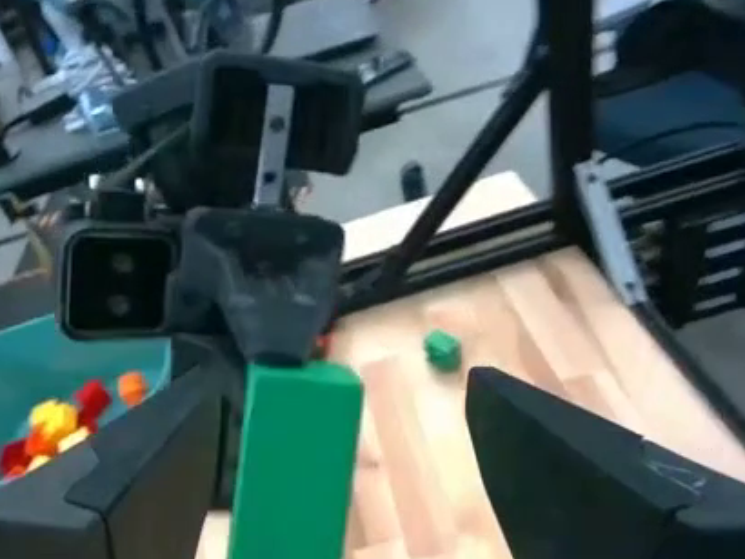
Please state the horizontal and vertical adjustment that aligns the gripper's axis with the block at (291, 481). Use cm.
1.0cm left, 4.0cm down
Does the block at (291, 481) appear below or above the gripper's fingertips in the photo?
below
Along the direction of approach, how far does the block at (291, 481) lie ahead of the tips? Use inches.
0.9in
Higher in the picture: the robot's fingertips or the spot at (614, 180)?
the spot at (614, 180)
